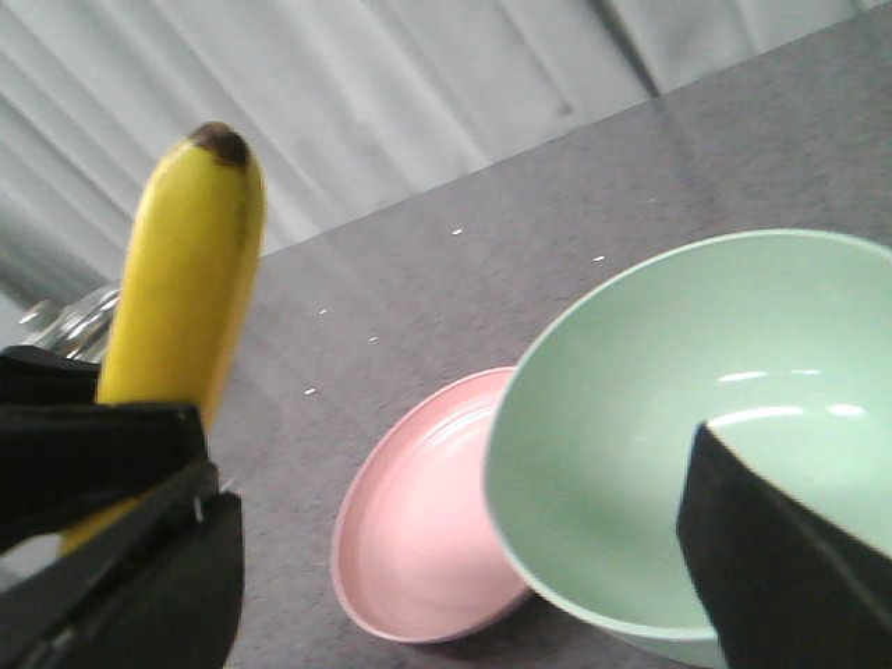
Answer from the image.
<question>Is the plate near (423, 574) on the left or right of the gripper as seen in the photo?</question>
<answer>Left</answer>
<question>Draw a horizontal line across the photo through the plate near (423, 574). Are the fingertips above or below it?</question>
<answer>Above</answer>
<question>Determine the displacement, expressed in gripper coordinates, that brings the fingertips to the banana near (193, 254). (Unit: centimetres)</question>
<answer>7.1 centimetres left, 2.1 centimetres up and 8.4 centimetres forward</answer>
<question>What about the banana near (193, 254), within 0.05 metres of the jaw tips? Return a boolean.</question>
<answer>False</answer>
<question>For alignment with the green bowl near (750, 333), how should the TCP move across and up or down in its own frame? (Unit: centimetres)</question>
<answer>15.1 centimetres right and 5.8 centimetres down</answer>
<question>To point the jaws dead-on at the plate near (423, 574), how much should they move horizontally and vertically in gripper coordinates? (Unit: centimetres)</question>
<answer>1.7 centimetres left and 23.1 centimetres down</answer>
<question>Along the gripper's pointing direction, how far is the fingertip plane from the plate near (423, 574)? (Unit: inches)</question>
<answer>9.8 inches</answer>
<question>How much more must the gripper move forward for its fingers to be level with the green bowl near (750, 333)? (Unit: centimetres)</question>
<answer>22.6 centimetres</answer>
